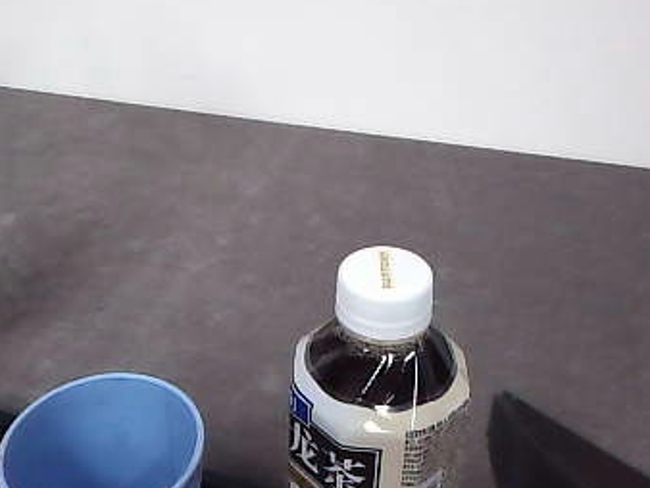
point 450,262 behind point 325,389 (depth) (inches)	13.8
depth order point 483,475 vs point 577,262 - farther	point 577,262
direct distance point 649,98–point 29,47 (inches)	22.2
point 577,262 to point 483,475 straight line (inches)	8.5
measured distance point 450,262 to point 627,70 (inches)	8.7
